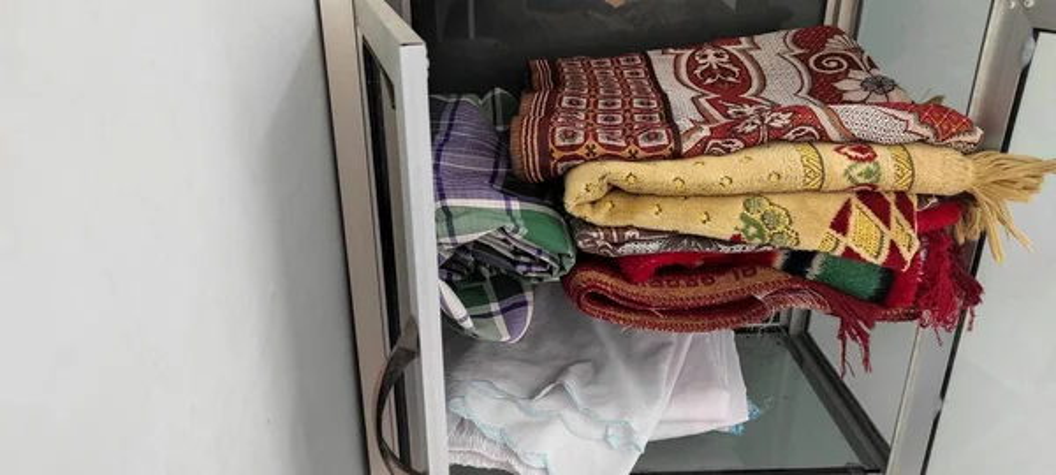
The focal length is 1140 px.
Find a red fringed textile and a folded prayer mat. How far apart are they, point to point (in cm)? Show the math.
Red fringed textile: at (771, 289), depth: about 86.9 cm
Folded prayer mat: at (718, 104), depth: about 91.7 cm
Offset across the image: about 14.9 cm
Depth offset = 91.7 - 86.9 = 4.8 cm
Distance = sqrt(offset across the image^2 + depth offset^2) = sqrt(14.9^2 + 4.8^2) = 15.7 cm
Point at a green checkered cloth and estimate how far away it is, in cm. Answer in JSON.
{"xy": [490, 220], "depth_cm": 80.7}
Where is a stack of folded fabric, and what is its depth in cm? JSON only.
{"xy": [761, 185], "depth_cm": 81.7}
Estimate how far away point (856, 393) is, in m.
1.091
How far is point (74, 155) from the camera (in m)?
0.511
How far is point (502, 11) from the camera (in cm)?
103.8
